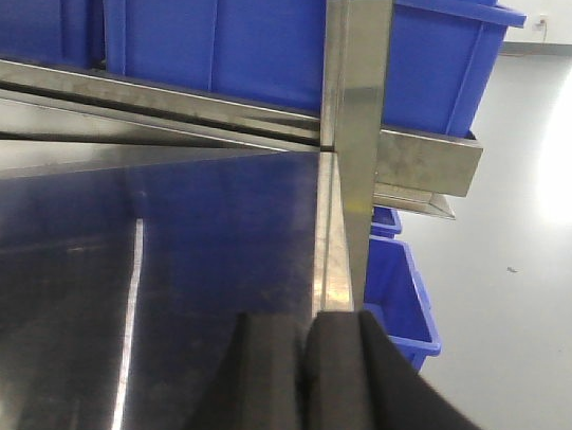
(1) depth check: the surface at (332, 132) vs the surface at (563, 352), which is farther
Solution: The surface at (563, 352).
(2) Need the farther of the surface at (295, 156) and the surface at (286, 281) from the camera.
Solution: The surface at (295, 156).
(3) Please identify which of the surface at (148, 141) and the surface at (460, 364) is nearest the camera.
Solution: The surface at (148, 141).
